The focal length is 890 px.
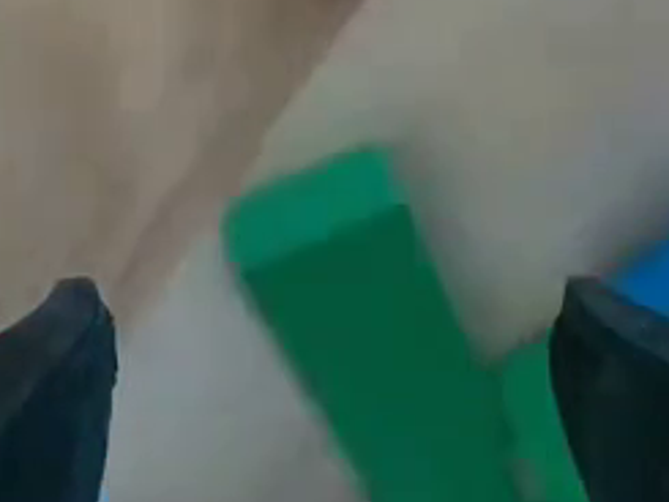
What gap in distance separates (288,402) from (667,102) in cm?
7.3

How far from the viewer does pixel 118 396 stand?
138 mm

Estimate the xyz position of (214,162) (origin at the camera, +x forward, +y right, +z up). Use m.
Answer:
(0.113, -0.016, 0.012)

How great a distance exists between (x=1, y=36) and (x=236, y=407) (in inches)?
2.86

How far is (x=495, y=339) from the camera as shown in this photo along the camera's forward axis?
0.474ft

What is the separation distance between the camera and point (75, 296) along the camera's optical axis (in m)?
0.10

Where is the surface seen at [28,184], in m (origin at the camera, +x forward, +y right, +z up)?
(0.110, -0.039, 0.009)

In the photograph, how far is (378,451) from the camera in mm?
136

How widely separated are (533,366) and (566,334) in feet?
0.12

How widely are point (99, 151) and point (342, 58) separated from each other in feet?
0.11

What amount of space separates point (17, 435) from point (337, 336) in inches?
2.16

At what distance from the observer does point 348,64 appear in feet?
0.35

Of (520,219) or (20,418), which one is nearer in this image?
(20,418)

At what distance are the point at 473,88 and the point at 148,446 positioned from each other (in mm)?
79

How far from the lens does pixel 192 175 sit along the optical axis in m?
0.11

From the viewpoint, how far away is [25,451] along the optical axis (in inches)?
2.91

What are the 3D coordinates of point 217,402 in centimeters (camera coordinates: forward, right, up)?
(14.3, -1.9, -2.4)

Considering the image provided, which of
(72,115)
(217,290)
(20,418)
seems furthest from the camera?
(217,290)

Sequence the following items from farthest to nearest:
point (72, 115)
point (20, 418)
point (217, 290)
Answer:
1. point (217, 290)
2. point (72, 115)
3. point (20, 418)

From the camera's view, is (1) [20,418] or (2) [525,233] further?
(2) [525,233]

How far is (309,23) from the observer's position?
10.3 centimetres

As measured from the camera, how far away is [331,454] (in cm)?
15.7
